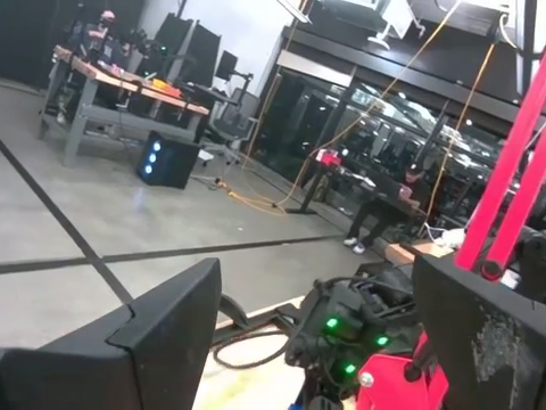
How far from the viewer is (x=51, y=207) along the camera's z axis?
263.4 cm

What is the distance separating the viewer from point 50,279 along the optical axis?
77.25 inches

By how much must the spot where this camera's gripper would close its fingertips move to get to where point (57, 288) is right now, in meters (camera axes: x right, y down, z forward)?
(-1.122, 0.411, 1.815)

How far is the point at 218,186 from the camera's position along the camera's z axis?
480.1cm

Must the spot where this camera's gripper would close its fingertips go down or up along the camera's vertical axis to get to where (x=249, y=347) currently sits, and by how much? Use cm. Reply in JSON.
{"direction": "down", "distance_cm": 24.5}

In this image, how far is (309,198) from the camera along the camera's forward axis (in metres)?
5.486

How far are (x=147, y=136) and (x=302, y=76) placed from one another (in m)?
2.457

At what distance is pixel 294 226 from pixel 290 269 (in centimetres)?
127.0

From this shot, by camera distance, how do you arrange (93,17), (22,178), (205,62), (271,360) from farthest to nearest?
(205,62)
(93,17)
(22,178)
(271,360)

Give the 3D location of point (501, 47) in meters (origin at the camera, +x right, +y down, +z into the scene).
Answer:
(2.645, -1.827, 4.138)

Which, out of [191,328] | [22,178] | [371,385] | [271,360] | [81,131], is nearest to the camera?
[191,328]

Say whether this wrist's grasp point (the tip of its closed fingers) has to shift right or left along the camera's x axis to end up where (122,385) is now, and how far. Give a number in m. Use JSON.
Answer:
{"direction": "left", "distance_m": 0.037}

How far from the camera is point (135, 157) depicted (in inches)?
167.73

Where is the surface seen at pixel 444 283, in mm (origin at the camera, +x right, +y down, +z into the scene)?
(42, 19, 87)

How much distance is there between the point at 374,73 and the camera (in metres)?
4.806

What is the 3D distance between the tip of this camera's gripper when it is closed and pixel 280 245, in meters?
3.791

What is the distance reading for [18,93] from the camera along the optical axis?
4767 millimetres

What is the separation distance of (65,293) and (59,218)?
0.821 m

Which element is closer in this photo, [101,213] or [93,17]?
[101,213]

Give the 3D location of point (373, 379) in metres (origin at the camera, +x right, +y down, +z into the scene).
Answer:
(0.067, 0.116, 0.239)

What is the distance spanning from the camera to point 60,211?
262.9 centimetres

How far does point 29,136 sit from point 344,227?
4011mm

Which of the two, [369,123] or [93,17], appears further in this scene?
[369,123]

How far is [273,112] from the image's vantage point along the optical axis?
5.551 metres

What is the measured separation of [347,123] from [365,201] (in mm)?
1084

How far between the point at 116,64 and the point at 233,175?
230.4cm

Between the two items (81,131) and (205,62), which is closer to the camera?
(81,131)
